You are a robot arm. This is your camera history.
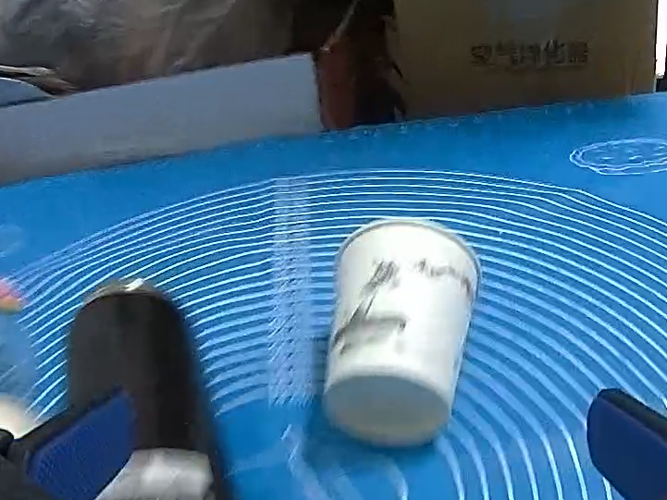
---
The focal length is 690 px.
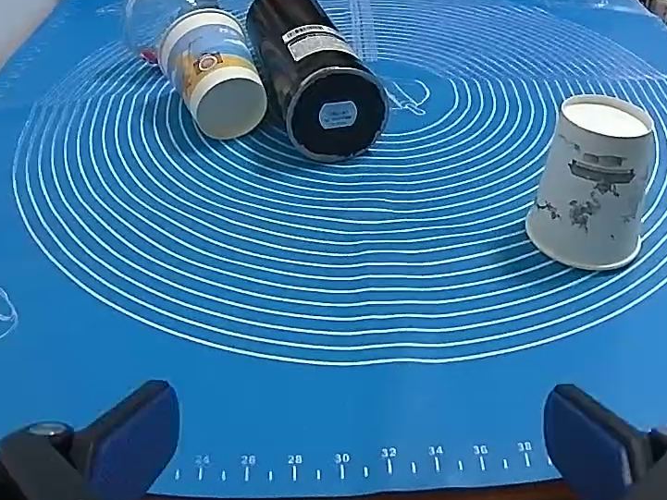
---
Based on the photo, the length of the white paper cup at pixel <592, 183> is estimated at 9.8 cm.
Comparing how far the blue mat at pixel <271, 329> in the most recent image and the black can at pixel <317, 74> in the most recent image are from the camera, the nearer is the blue mat.
